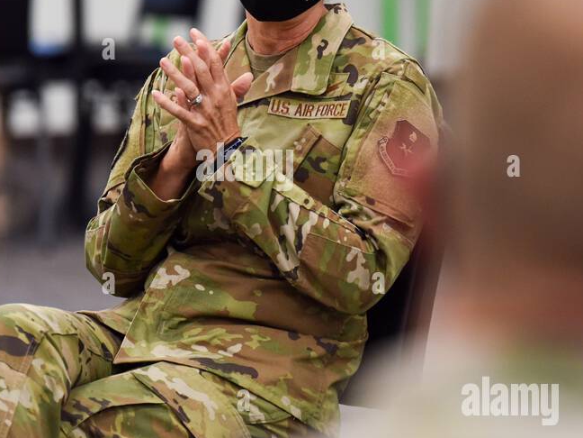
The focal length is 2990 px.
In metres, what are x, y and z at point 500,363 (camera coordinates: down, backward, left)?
(0.07, -1.43, -0.10)

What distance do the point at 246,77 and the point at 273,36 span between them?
1.05 ft

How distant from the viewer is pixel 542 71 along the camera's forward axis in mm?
1435

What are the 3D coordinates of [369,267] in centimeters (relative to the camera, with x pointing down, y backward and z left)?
(5, -335, -9)

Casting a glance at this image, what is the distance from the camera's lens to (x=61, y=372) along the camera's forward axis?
11.1 ft

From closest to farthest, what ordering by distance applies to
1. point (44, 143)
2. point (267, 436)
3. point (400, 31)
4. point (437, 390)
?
1. point (437, 390)
2. point (267, 436)
3. point (44, 143)
4. point (400, 31)

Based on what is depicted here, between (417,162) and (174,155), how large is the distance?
28 centimetres

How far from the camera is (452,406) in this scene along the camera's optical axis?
54.1 inches

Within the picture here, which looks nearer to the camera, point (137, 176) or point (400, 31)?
point (137, 176)

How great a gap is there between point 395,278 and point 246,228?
18 cm

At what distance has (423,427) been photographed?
137 centimetres

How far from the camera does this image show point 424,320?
139 inches

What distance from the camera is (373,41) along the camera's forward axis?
3.68 metres

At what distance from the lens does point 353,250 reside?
3323 millimetres

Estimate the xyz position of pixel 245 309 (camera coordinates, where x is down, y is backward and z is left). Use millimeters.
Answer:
(106, -3519, 55)

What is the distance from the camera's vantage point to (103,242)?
3631 mm

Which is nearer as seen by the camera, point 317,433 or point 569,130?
point 569,130

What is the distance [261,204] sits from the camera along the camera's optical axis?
11.1 ft

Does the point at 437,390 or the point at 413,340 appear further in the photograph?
the point at 413,340

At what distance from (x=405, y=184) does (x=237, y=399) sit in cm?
32

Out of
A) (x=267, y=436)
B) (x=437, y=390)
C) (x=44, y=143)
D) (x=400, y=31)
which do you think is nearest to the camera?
(x=437, y=390)

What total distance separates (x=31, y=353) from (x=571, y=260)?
1981mm

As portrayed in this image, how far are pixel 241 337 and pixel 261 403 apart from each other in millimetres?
123
